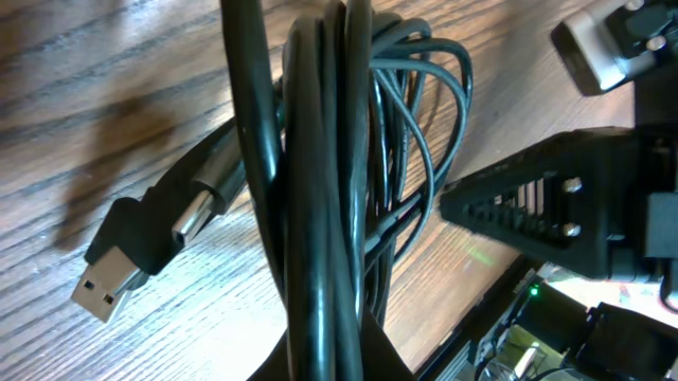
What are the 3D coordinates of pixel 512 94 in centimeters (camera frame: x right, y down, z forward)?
(11.5, -6.5, 22.8)

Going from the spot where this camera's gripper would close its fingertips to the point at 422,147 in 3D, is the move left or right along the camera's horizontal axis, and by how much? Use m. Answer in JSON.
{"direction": "right", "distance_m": 0.038}

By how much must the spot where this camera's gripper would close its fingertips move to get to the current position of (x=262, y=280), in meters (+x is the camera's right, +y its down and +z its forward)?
(-0.032, 0.005, 0.053)

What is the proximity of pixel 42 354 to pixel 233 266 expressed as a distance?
0.060 metres

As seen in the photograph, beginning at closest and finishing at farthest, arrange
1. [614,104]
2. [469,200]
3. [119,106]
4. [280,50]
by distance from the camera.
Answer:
[119,106]
[280,50]
[469,200]
[614,104]

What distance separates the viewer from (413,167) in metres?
0.186

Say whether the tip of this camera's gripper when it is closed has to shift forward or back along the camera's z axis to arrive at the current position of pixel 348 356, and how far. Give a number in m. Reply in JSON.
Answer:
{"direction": "back", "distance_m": 0.036}

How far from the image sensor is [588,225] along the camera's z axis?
15.2 centimetres

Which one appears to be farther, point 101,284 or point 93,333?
point 93,333

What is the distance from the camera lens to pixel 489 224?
17.9cm

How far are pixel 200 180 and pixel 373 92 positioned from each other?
7.0 cm

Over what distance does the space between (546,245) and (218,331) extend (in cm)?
15.5

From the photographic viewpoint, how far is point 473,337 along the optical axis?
1.235 ft

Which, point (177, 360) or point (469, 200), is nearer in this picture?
point (177, 360)

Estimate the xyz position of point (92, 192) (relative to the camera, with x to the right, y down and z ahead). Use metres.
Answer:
(-0.065, 0.000, 0.090)

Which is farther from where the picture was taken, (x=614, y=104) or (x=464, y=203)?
(x=614, y=104)

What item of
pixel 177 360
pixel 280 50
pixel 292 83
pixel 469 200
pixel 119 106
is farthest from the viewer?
pixel 469 200

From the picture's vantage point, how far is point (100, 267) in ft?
0.286

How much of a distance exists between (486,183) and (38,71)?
0.571 feet

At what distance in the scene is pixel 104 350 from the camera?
0.369ft

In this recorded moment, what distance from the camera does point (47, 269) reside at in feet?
0.298

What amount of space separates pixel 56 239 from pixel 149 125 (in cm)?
3.8

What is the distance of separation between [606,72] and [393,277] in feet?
0.525

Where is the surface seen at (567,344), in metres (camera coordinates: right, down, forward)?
(0.236, 0.159, 0.353)

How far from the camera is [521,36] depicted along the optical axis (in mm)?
203

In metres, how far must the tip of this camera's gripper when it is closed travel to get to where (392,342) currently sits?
0.210

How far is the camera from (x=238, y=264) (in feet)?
0.443
